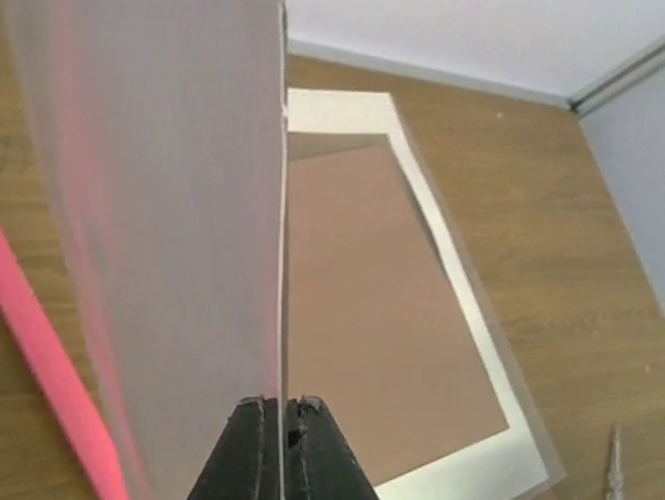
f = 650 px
> Report the depth value at the spot at (429, 361).
568 millimetres.
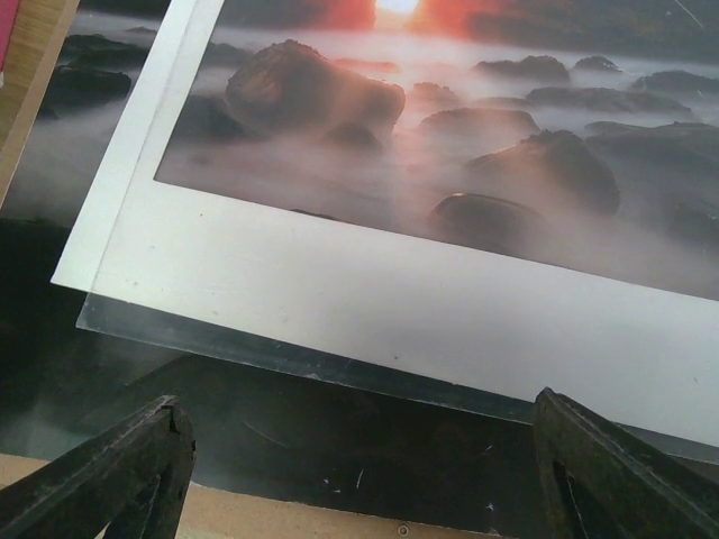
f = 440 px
> Report the depth value at the spot at (231, 216).
176 millimetres.
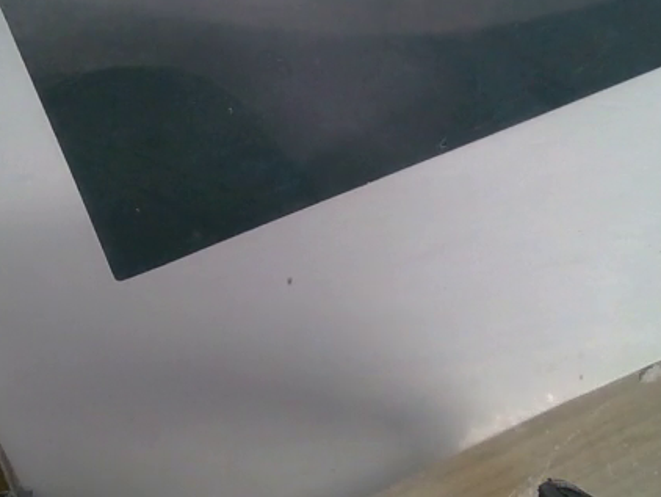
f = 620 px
> Report the depth value at the spot at (657, 107).
174 millimetres.
